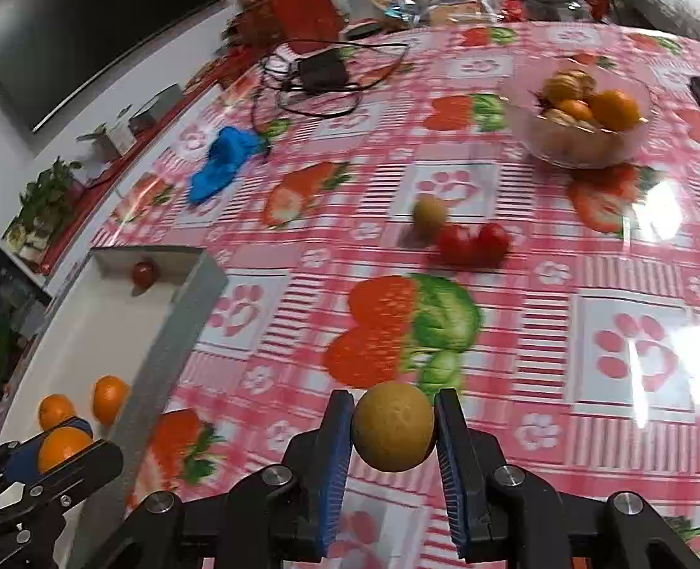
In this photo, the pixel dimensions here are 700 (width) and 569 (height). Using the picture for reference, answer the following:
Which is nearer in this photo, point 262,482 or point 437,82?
point 262,482

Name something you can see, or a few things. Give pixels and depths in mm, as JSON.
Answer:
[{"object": "small yellow-brown round fruit", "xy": [393, 435], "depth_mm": 95}]

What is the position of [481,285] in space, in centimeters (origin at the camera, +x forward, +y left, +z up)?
(21.5, -7.5, 0.0)

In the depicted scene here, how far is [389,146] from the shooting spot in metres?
0.336

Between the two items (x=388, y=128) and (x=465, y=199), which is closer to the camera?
(x=465, y=199)

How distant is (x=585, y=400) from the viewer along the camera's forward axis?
153 millimetres

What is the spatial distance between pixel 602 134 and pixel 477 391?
0.182 metres

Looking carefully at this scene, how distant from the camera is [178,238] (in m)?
0.374

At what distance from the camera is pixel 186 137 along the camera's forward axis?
49.1 cm

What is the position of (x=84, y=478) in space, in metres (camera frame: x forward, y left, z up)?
(0.125, 0.116, -0.080)

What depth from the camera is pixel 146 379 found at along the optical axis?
0.225 meters

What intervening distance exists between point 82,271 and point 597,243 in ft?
1.532

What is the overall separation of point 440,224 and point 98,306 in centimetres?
34.4

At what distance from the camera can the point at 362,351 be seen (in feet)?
0.709

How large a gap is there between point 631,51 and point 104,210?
1842mm

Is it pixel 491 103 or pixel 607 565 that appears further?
pixel 491 103

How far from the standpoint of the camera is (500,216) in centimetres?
24.3

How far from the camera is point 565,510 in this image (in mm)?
56
